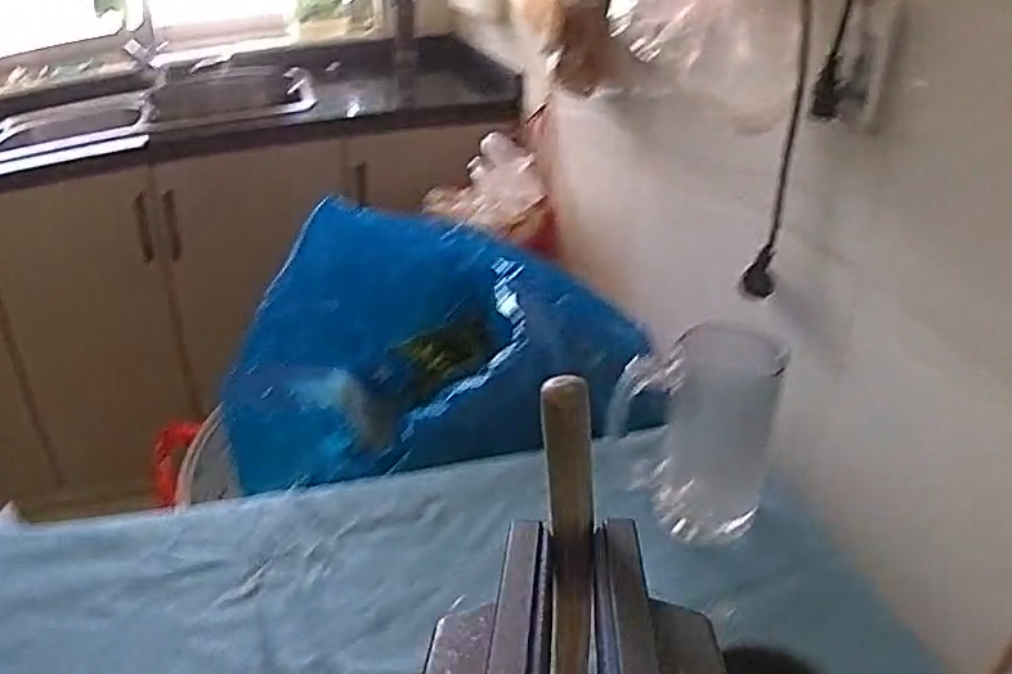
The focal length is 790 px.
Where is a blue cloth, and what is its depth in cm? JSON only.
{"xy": [76, 648], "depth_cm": 43.6}
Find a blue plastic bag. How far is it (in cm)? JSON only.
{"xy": [404, 341], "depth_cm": 89.4}
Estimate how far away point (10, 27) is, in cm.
150.3
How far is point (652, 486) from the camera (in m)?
0.640
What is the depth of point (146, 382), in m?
1.437
